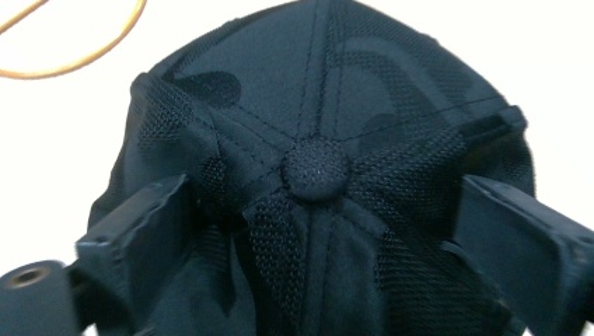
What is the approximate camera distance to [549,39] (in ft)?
0.73

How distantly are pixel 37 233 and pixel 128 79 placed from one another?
120 mm

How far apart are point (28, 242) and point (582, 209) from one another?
344 mm

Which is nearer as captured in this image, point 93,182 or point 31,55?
point 93,182

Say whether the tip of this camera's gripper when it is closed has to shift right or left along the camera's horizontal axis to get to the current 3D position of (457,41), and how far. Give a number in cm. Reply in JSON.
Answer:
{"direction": "right", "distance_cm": 11.1}

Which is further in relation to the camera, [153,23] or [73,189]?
[153,23]

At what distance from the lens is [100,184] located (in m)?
0.20

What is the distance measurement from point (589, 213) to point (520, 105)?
78 mm

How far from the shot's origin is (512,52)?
0.22m

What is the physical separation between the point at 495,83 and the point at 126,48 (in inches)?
10.84

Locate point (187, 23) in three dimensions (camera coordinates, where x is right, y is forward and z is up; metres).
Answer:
(-0.087, 0.240, 0.115)

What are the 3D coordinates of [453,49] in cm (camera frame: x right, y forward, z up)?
(11.6, 22.4, 8.8)

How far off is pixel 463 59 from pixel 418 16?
4.9cm

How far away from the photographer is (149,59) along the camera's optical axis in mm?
231

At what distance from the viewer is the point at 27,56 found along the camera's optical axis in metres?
0.24

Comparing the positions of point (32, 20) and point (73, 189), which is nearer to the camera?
point (73, 189)

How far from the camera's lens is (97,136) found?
213 millimetres

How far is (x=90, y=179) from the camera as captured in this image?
0.666 ft

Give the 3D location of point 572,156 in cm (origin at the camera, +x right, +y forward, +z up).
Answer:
(17.8, 19.6, 0.8)

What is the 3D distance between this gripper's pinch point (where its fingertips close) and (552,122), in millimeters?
190

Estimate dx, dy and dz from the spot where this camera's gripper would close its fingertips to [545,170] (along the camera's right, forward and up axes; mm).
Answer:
(151, 81, 5)

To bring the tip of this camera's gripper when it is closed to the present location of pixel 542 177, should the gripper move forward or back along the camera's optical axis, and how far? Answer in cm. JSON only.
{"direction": "forward", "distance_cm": 8.0}

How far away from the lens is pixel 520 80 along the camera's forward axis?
0.700ft

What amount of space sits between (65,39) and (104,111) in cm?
7.8

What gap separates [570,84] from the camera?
211mm
